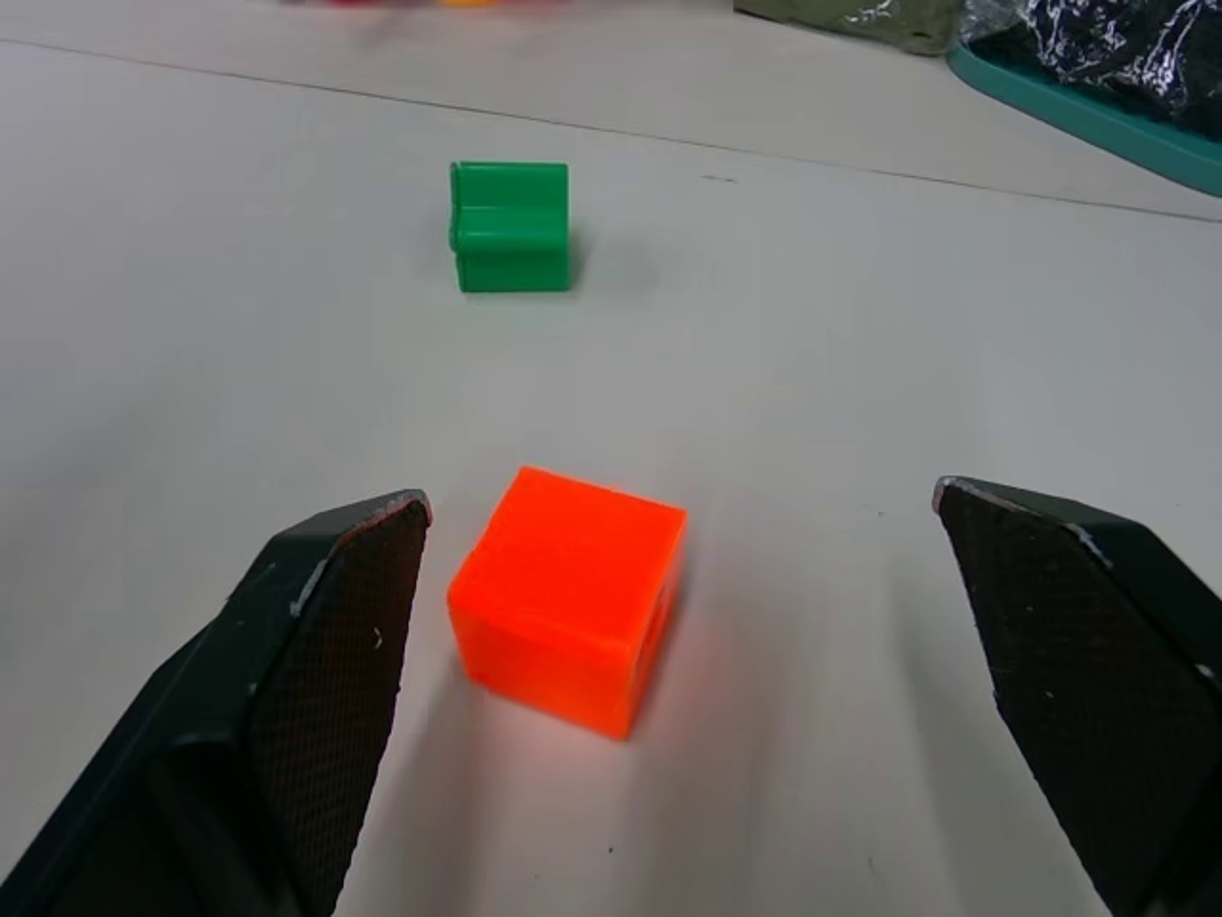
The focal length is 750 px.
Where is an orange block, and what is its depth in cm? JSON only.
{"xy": [571, 598], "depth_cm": 10.6}
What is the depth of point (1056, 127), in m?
0.303
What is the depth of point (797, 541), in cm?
14.6
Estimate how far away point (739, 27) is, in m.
0.372
